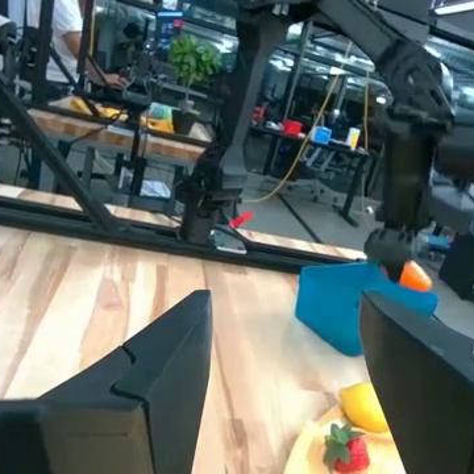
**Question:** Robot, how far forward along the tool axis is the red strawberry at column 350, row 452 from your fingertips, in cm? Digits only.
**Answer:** 16.1

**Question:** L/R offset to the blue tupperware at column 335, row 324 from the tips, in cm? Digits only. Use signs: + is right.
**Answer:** 8.8

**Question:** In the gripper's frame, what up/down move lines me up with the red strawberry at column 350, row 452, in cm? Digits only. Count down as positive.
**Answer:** 22.5

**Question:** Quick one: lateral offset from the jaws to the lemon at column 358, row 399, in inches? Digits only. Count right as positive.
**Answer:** 3.5

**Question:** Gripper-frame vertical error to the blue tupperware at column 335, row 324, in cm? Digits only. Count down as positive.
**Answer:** 23.5

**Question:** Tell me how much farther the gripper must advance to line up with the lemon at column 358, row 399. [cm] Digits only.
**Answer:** 23.5

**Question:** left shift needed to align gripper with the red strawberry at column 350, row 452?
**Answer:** no

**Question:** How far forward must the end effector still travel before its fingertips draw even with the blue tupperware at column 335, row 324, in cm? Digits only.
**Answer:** 36.5

